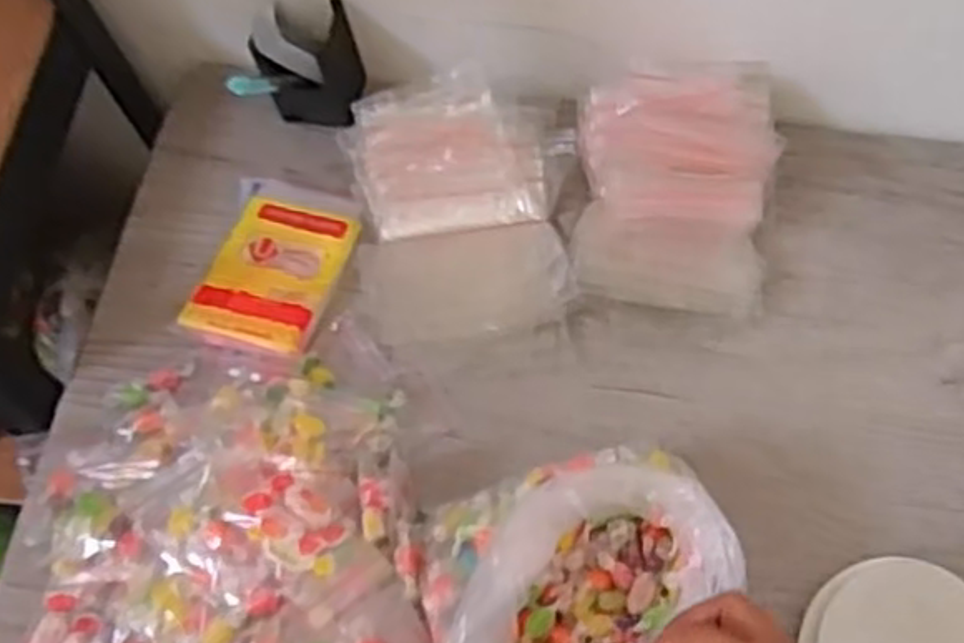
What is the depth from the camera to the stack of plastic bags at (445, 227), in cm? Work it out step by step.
Edge pixels: (459, 76), (459, 342)
True size across the view: about 18.8 cm
Size in pixels = 342 - 76 = 266 px
Focal length: about 1030 px
Distance = focal length * true size / size in pixels = 1030 * 18.8 / 266 = 72.8 cm
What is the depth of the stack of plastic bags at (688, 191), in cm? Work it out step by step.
Edge pixels: (674, 70), (676, 311)
True size across the view: about 17.1 cm
Size in pixels = sqrt((676 - 674)^2 + (311 - 70)^2) = 241 px
Distance = focal length * true size / size in pixels = 1030 * 17.1 / 241 = 73.1 cm
